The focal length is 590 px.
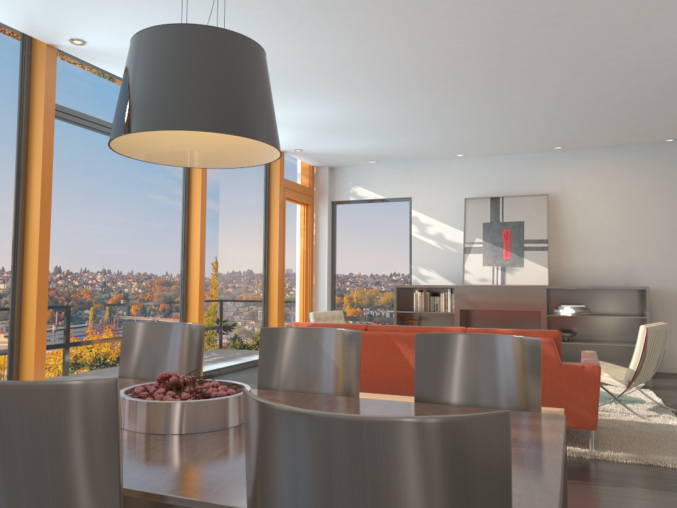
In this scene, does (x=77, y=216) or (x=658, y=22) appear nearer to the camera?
(x=658, y=22)

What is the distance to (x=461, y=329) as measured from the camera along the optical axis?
4296mm

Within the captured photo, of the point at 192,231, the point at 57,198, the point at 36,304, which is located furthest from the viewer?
the point at 192,231

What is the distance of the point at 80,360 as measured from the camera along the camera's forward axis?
542 cm

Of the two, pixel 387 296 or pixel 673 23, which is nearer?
pixel 673 23

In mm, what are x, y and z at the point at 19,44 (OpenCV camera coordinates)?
(-2649, -1695, 4869)

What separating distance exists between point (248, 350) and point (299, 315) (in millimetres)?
1483

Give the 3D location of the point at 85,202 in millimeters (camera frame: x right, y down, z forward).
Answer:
(-2372, -433, 5499)

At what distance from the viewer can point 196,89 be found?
5.71 feet

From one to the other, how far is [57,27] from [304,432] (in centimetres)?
471

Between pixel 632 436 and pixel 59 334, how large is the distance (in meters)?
4.78

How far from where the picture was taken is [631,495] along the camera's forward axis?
3264 mm

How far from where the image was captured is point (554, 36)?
4671mm

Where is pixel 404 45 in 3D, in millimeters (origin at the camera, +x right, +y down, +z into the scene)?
(554, -1690, 4885)

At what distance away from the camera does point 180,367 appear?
2831 mm

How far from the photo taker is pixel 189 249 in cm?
689

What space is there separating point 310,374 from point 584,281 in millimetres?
6875

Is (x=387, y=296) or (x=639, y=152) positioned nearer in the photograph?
(x=639, y=152)

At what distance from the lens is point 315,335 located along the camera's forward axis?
261 centimetres

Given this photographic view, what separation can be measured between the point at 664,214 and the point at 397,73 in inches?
191

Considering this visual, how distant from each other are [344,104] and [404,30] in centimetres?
197

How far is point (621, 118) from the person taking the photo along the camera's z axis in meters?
6.95

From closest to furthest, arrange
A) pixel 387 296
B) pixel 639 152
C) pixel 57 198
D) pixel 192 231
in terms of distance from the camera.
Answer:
pixel 57 198
pixel 192 231
pixel 639 152
pixel 387 296
